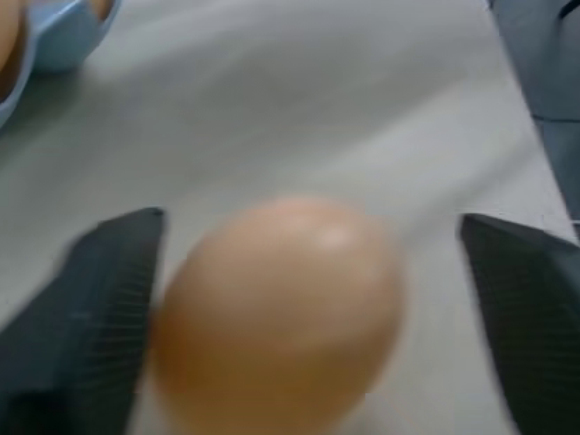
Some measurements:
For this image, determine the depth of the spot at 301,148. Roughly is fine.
16 cm
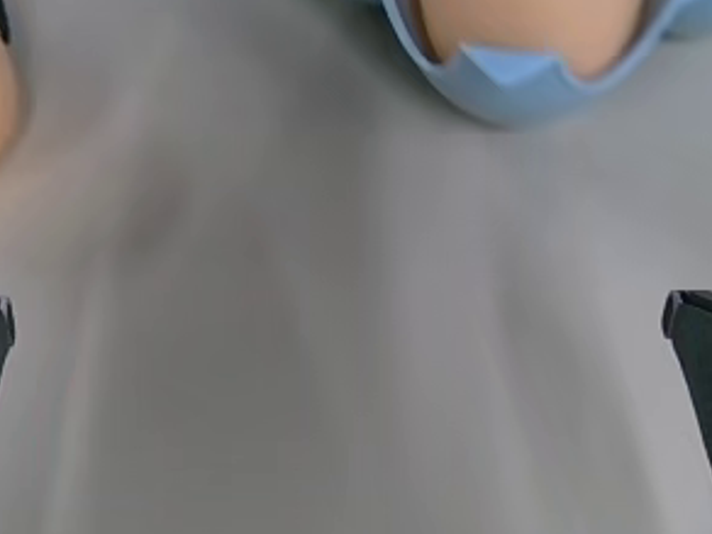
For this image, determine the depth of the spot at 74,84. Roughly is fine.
21 cm
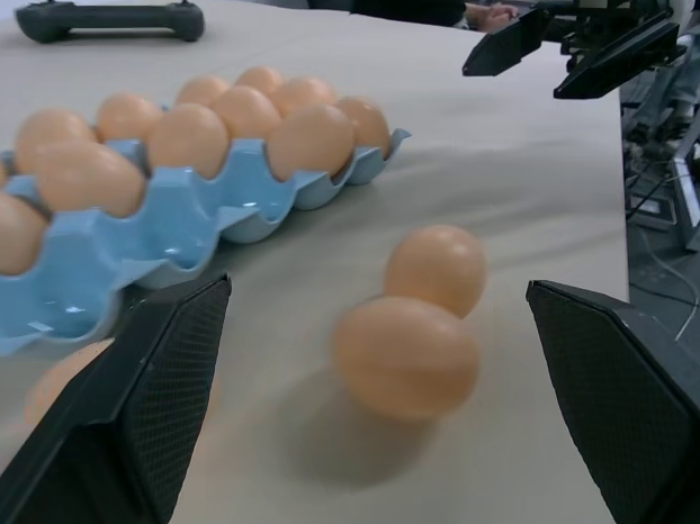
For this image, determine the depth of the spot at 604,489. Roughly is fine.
7 cm
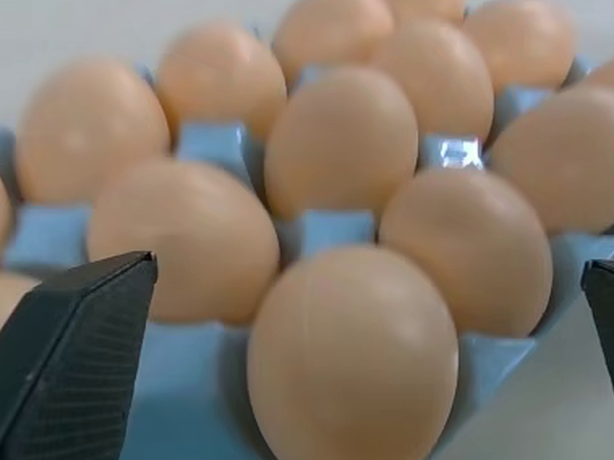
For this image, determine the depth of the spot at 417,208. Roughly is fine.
15 cm
